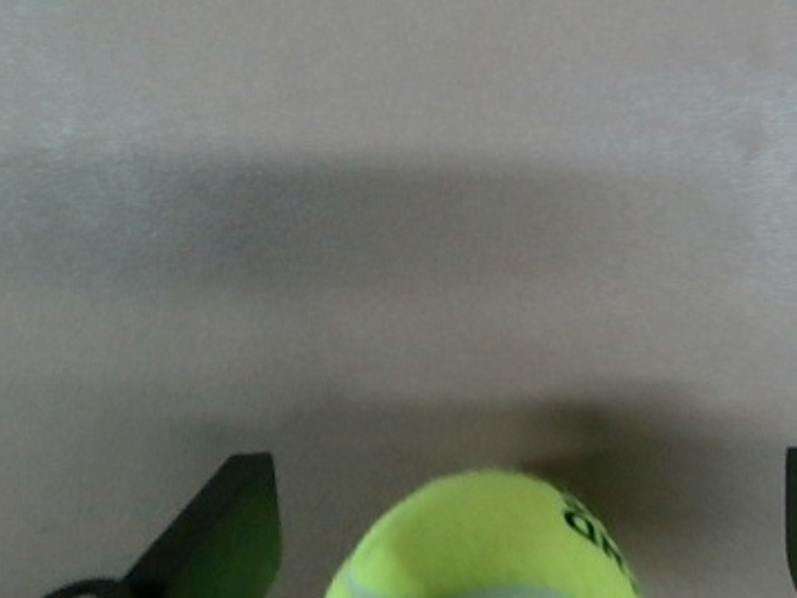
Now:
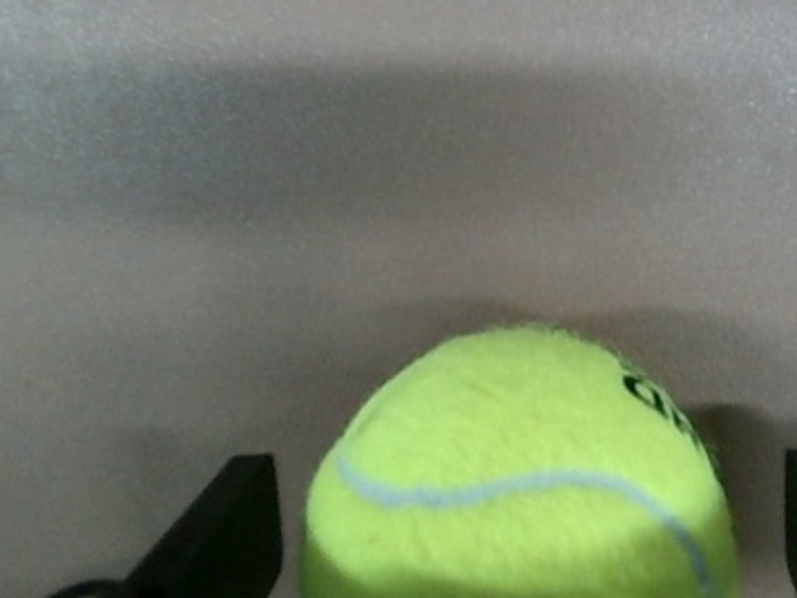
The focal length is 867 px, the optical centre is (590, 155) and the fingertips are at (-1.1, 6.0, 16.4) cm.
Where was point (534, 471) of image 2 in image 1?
[495, 587]
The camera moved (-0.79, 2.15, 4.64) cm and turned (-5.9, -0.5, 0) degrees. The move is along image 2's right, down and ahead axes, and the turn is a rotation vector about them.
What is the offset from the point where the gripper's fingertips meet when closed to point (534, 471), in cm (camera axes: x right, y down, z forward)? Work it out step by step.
Match in image 1: (495, 587)
Lens distortion: small
Corrected for the turn = (495, 587) rotated by (5.9, 0.5, 0) degrees = (507, 480)
Shift in x = 507 - 534 = -27 px
Pixels from centre = 507 - 590 = -83 px
Depth = (focal length × move right - pixels from centre × move ahead) / shift = (867 × (-0.79) - (-83) × 4.64) / (-27) = (-684.93 - (-385.12)) / (-27) = -299.81 / (-27) = 11.1 cm
Right of the camera = (x - centre x) × depth / focal length = (534 - 590) × 11.1 / 867 = -0.7 cm
Down from the camera = (y - centre y) × depth / focal length = (471 - 155) × 11.1 / 867 = 4.0 cm
From the fingertips = (right, down, depth) - fingertips = (-0.7, 4.0, 11.1) - (-1.1, 6.0, 16.4) = (0.4, -2.0, -5.3) cm
Between the fingers? no
